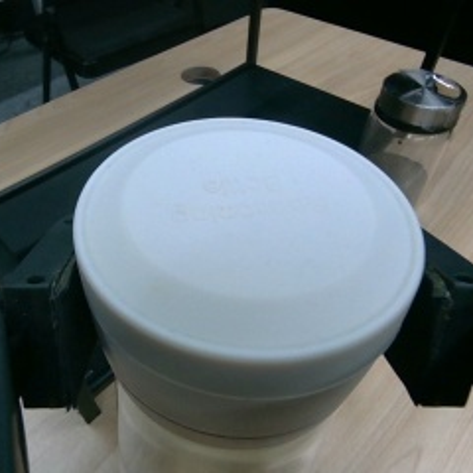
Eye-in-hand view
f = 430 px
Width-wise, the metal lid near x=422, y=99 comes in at 5.7 cm.
